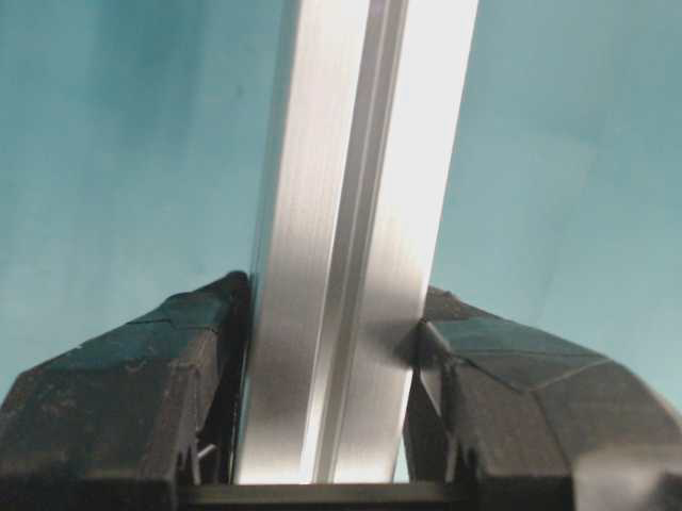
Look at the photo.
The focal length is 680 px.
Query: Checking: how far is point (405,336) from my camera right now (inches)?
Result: 4.8 inches
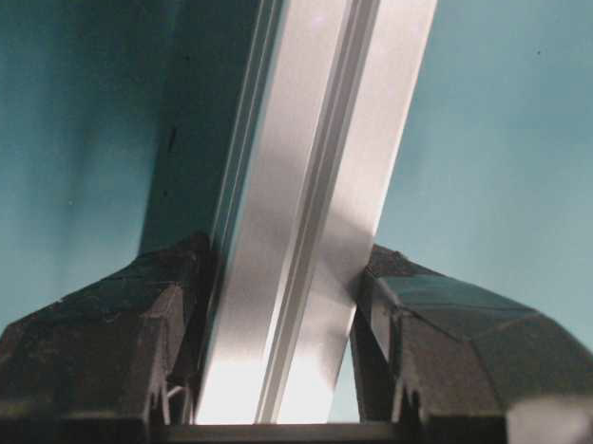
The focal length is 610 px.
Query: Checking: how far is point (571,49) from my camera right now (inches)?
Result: 7.2 inches
